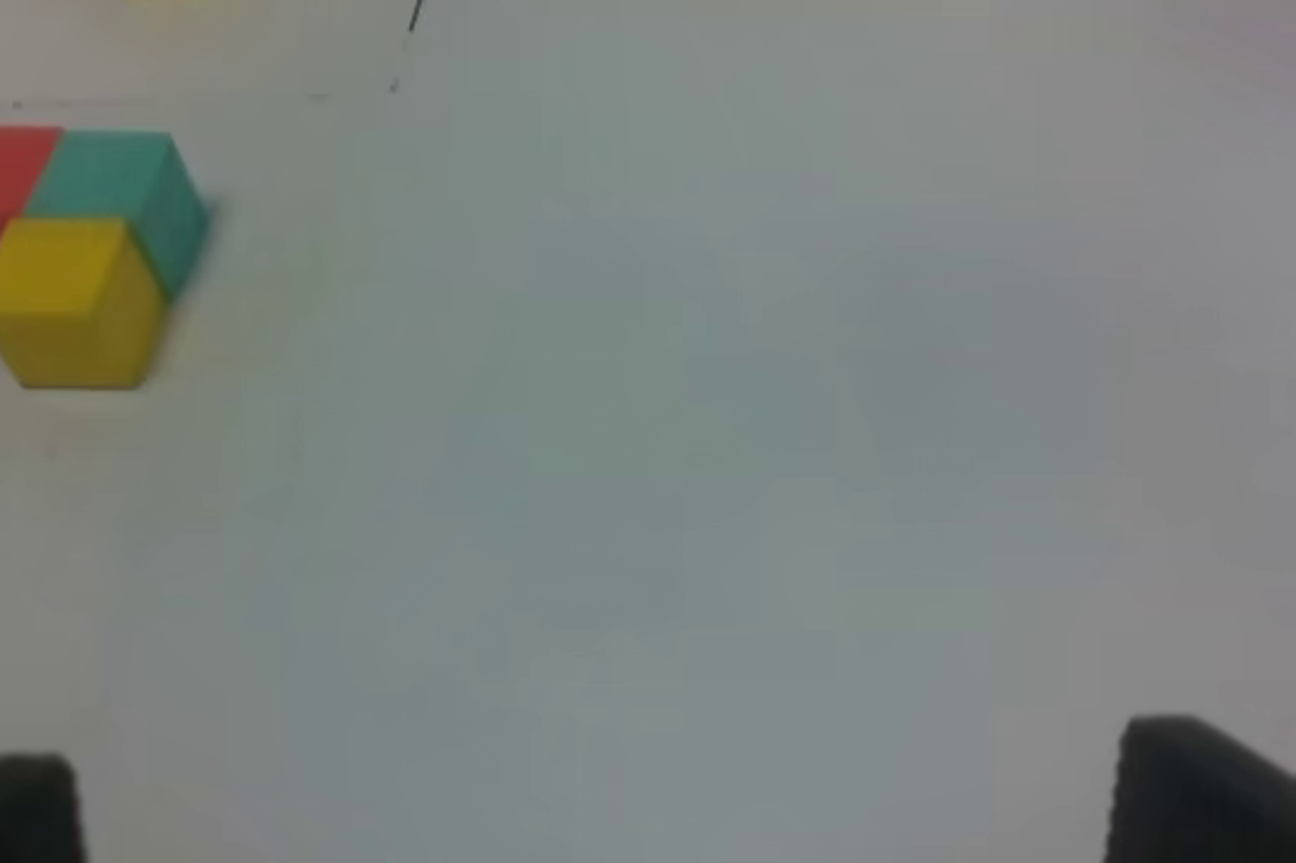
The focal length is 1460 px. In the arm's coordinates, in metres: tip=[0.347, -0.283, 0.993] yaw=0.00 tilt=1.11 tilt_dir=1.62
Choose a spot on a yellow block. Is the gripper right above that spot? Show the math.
Yellow block: pixel (65, 300)
Going straight down, the gripper lands: below the picture
Gap right in the picture ≈ -0.143 m
Gap up in the picture ≈ 0.247 m
Picture right, in the arm's axes = (cos(yaw), sin(yaw)) = (cos(0.00), sin(0.00)) = (1.000, 0.000)
Picture up, in the arm's axes = (-sin(yaw), cos(yaw)) = (0.000, 1.000)
Move = gap right * picture right + gap up * picture up = -0.143 * (1.000, 0.000) + 0.247 * (0.000, 1.000) = (-0.143, 0.247) m
Target = tip + move = (0.347, -0.283) + (-0.143, 0.247) = (0.204, -0.036) m
Distance to move = sqrt((-0.143)^2 + 0.247^2) = 0.285 m
Lined up (within 0.02 m)? 0.285 >= 0.02, so no
